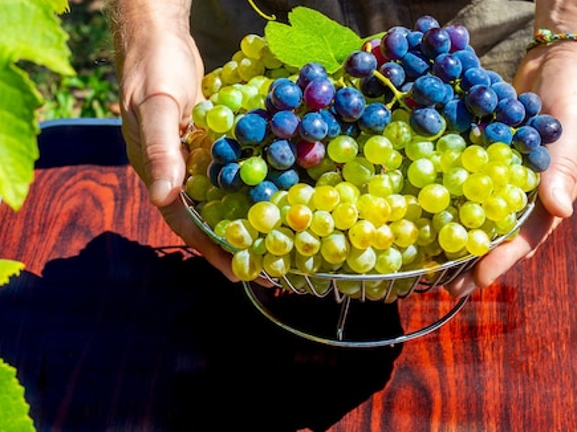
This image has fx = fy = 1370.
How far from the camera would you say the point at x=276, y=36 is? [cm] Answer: 97.2 centimetres
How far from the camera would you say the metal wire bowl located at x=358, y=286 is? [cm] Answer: 96.2 centimetres
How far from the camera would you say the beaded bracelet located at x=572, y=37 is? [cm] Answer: 113.6 centimetres
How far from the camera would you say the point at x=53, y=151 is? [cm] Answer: 125.1 centimetres
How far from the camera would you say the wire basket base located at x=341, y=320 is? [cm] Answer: 104.4 centimetres
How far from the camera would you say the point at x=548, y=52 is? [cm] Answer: 113.7 centimetres
